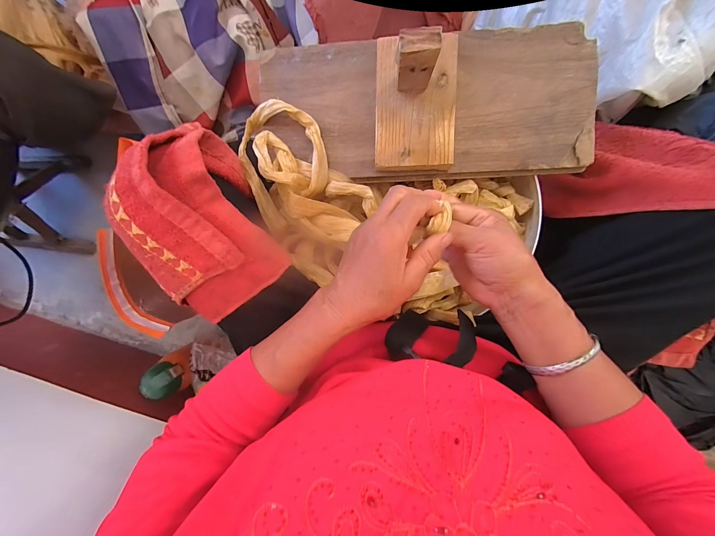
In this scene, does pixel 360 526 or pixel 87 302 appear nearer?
pixel 360 526

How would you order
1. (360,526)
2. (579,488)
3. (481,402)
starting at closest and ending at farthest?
1. (360,526)
2. (579,488)
3. (481,402)

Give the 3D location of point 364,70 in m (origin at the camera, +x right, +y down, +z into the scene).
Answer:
(0.008, -0.236, 0.367)

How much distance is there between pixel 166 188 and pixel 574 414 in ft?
1.336

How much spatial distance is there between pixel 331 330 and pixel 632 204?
1.218ft

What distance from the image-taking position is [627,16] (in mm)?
395

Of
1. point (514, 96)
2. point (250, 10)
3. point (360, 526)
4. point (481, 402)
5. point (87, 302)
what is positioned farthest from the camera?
point (87, 302)

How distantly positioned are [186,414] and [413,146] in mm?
355

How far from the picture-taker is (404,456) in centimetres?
20.7

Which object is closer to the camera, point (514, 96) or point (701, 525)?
point (701, 525)

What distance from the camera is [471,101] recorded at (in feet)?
1.176

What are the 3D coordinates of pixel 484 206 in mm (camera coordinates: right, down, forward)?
(161, -78, 388)

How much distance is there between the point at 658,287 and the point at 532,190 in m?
0.165

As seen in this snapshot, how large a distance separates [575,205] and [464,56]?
0.243 m

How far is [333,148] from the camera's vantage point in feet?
1.249

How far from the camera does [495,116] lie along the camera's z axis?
0.356 m

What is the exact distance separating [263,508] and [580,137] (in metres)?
0.453

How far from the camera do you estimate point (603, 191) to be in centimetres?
37.7

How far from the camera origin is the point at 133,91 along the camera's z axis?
0.575 meters

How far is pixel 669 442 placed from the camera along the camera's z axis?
243mm

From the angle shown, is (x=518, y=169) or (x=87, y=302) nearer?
(x=518, y=169)

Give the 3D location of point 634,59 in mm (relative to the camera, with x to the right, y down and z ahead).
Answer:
(344, -259, 380)

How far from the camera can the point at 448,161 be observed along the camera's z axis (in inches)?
13.76
